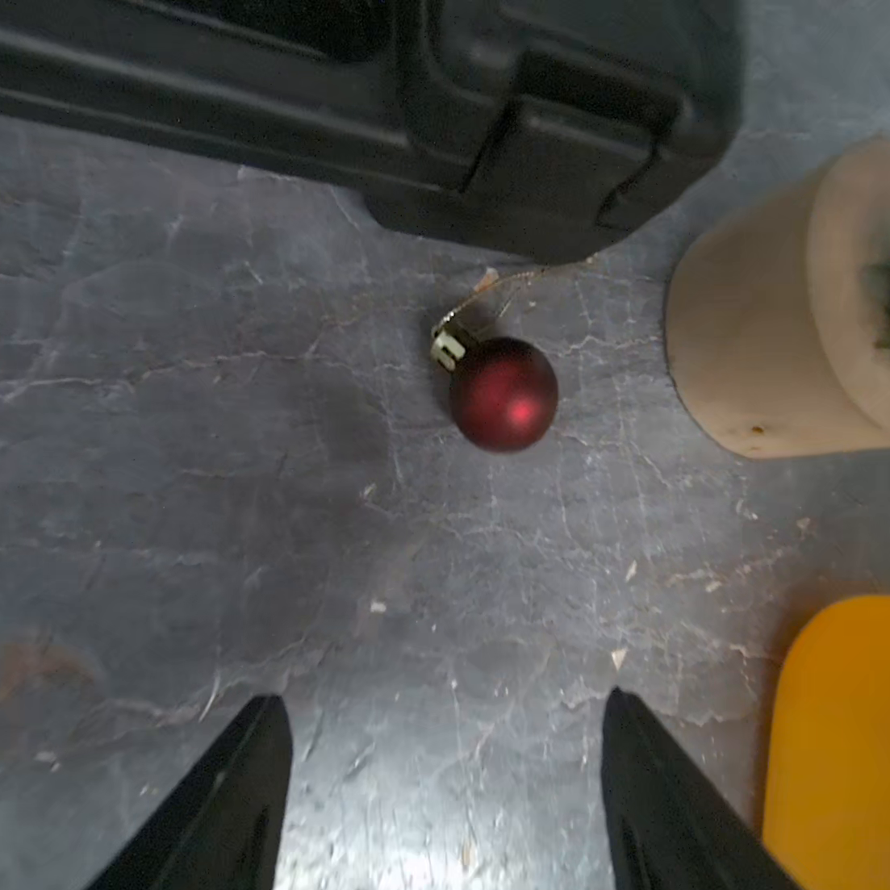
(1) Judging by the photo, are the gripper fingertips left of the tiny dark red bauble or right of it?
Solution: left
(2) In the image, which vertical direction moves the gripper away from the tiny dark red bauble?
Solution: down
